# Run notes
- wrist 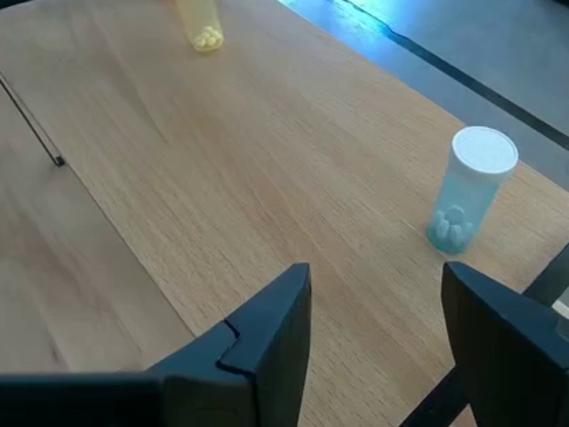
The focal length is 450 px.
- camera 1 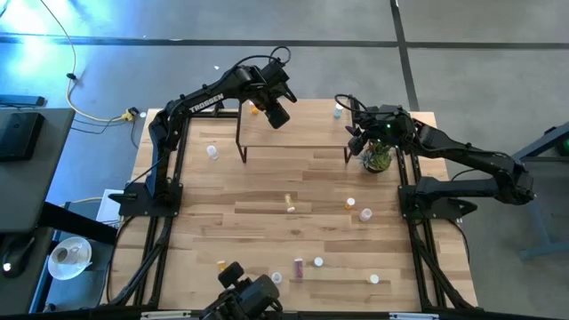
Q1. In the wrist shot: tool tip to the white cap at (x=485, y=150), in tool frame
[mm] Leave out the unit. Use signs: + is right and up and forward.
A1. [46, 14, 76]

